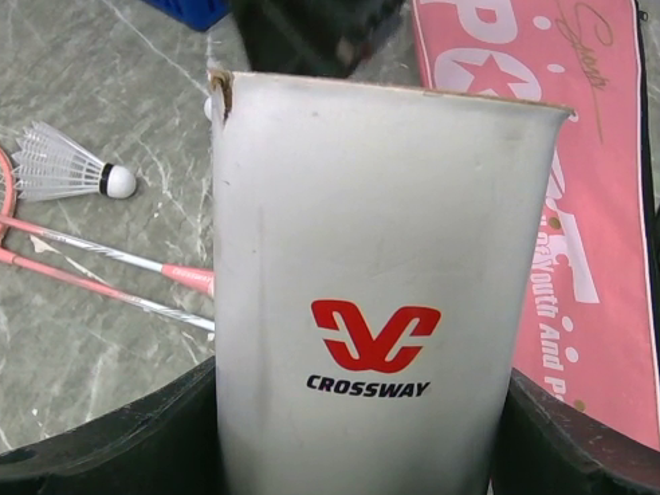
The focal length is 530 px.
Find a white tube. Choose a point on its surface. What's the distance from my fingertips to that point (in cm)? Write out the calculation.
Where the fingertips would meet: pixel (365, 366), depth: about 14.9 cm
White tube: pixel (377, 209), depth: about 7.7 cm
Ahead = object depth - fingertip depth = 7.7 - 14.9 = -7.2 cm
Right of the fingertips: about 0.5 cm
Down from the fingertips: about -3.1 cm
Straight-line distance = sqrt(ahead^2 + right^2 + down^2) = sqrt((-7.2)^2 + 0.5^2 + (-3.1)^2) = 7.9 cm
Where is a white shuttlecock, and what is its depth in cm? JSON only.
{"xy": [55, 167], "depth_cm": 40.9}
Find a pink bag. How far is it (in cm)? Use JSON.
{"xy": [550, 39], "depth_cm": 53.1}
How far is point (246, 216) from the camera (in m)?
0.083
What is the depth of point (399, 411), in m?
0.089
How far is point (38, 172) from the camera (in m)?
0.424
